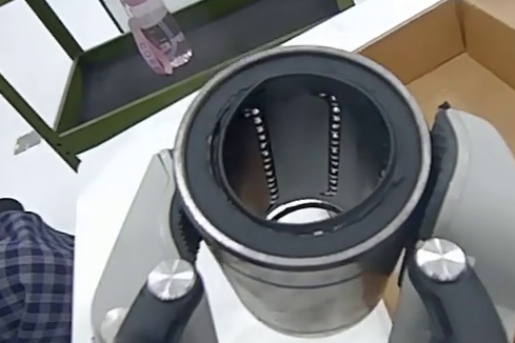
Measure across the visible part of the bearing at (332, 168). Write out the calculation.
Actual size: about 5.3 cm
Endpoints: (208, 246), (422, 113)
Size in pixels = sqrt((422 - 208)^2 + (246 - 113)^2) = 252 px
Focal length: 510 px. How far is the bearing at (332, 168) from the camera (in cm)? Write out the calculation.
Distance from the camera = focal length * actual size / size in pixels = 510 * 5.3 / 252 = 10.7 cm
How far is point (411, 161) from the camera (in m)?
0.106
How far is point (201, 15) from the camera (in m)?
1.247
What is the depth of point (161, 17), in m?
1.091
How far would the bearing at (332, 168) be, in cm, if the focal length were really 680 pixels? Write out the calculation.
Distance from the camera = focal length * actual size / size in pixels = 680 * 5.3 / 252 = 14.3 cm
